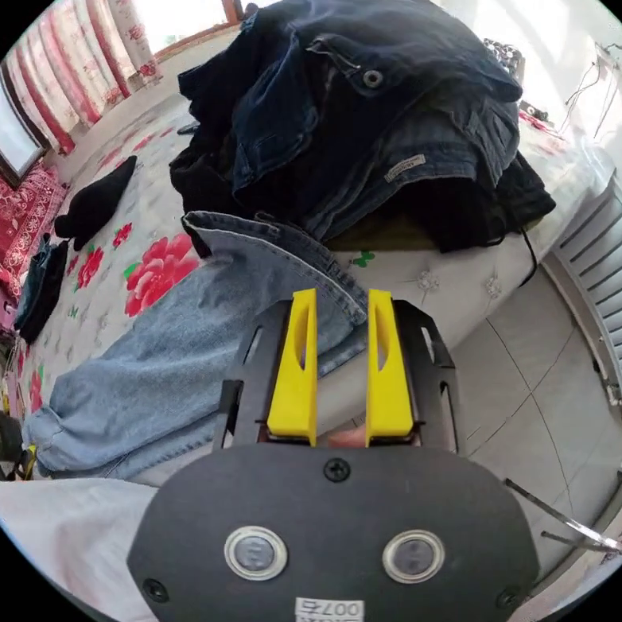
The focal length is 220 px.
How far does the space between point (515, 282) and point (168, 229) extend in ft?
2.995

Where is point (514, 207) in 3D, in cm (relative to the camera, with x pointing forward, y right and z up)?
(35.9, 48.4, 24.1)

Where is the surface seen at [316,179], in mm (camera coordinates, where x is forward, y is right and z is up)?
(304, 6, 199)

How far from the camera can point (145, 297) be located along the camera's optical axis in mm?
480

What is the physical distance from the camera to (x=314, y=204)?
0.348 meters

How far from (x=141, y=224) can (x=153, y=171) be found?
367 mm

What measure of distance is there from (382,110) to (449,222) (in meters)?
0.269

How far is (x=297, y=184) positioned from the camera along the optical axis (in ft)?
1.045

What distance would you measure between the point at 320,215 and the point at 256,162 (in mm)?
142

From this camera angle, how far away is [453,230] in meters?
0.371

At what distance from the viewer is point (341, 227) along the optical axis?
0.414 meters

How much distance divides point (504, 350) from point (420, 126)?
165.2 centimetres

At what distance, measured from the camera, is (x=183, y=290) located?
0.444m

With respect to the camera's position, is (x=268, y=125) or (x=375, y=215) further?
(x=375, y=215)

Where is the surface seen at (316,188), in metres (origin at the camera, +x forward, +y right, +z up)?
(0.318, 0.008, 0.190)

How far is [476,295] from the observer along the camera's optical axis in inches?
14.53

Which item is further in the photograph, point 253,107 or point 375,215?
point 375,215

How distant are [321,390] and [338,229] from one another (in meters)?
0.297

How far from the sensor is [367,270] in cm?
40.4

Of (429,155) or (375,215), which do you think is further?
(375,215)

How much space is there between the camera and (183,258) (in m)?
0.494
